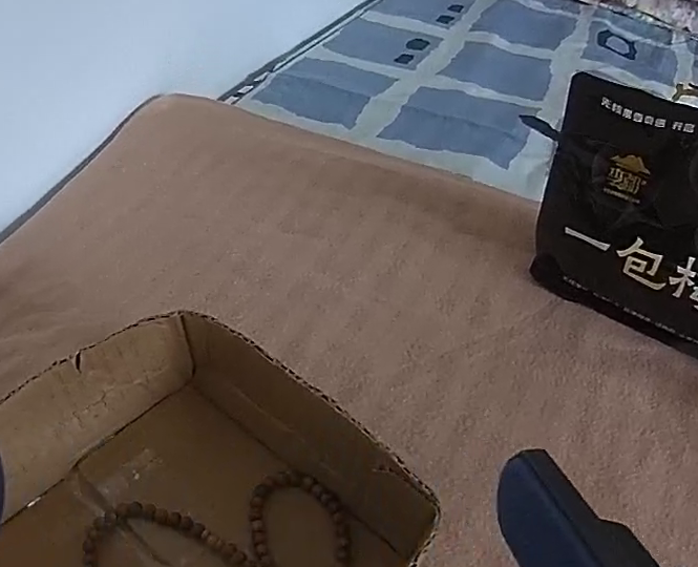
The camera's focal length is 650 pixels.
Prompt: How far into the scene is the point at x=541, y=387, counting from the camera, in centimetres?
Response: 36.4 centimetres.

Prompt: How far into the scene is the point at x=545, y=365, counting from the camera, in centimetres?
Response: 37.6 centimetres.

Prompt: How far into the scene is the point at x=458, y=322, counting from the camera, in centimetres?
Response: 39.8 centimetres.

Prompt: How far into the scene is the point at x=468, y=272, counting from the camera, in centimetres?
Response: 43.0 centimetres.

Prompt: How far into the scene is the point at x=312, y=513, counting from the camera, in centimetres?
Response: 29.4 centimetres.

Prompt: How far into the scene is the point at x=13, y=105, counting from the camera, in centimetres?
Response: 40.6 centimetres.

